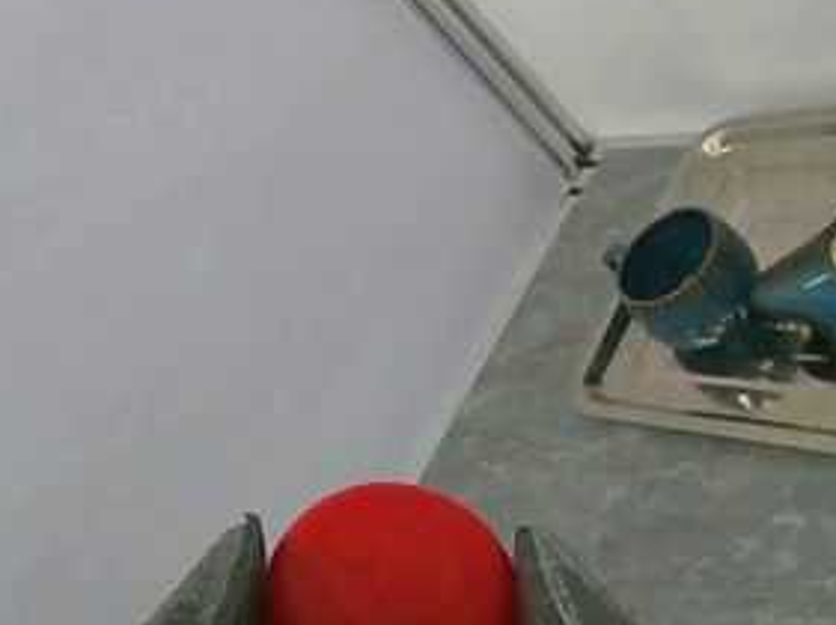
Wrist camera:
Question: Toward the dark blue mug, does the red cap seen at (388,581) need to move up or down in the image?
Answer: Up

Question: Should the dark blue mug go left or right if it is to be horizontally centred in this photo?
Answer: Left

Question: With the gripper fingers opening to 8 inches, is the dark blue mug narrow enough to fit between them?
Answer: Yes

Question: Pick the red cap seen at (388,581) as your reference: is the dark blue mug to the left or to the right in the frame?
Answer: Right

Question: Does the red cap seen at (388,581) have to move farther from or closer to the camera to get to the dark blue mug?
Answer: Farther

